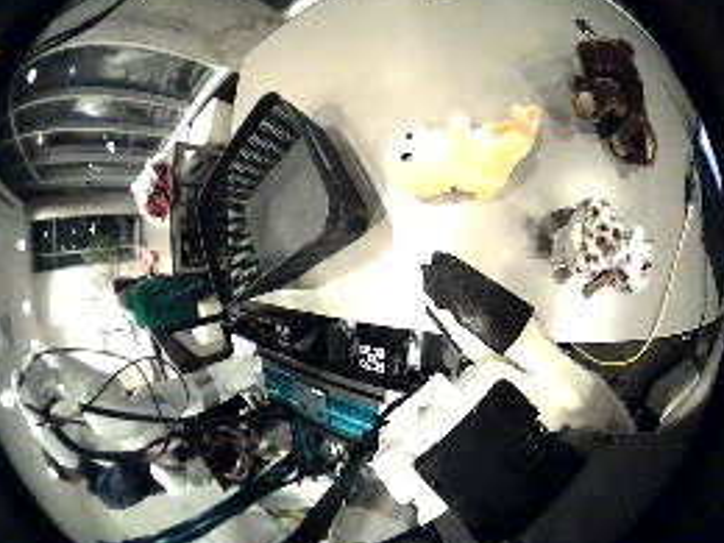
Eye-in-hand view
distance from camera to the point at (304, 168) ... 41.3 cm.
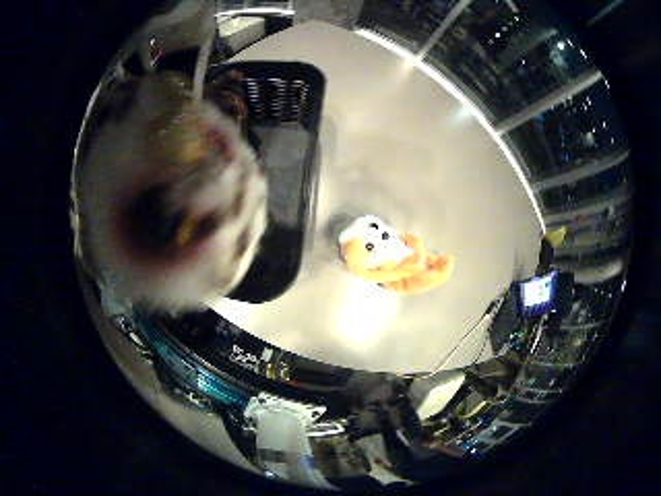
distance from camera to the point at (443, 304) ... 31.5 cm.
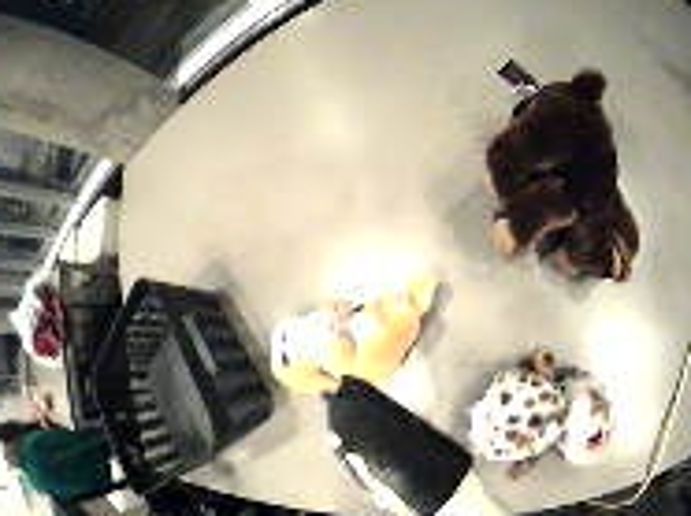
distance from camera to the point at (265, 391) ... 38.9 cm.
